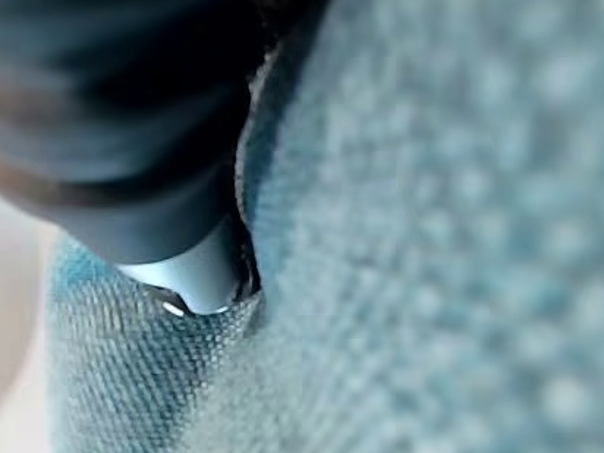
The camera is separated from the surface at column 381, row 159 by 6.3 cm.
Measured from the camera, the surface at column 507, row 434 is 4.7 cm away.
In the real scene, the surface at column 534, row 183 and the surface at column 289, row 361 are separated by 5.0 cm, point to point.
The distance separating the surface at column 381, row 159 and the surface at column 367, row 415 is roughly 3.5 cm.
